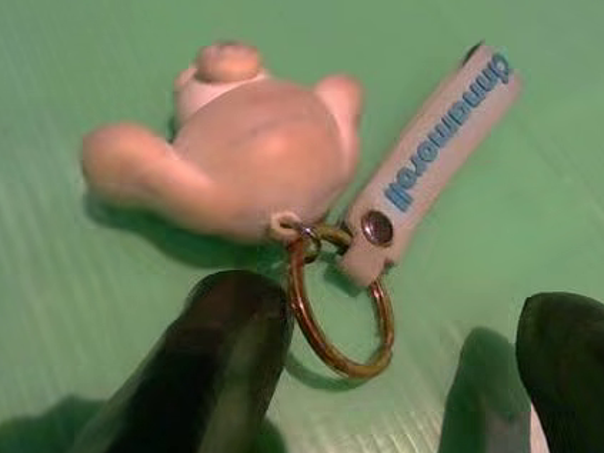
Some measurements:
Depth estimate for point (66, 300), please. Estimated at 0.112 m.
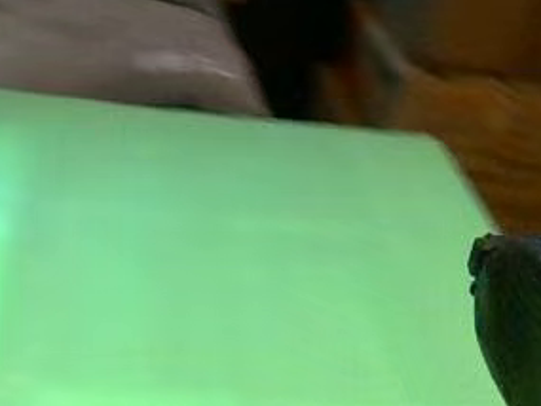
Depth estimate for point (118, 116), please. Estimated at 0.796 m.
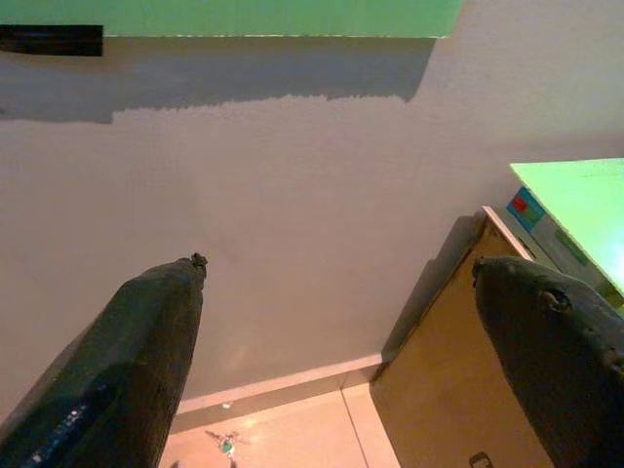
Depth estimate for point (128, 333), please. Estimated at 0.063 m.
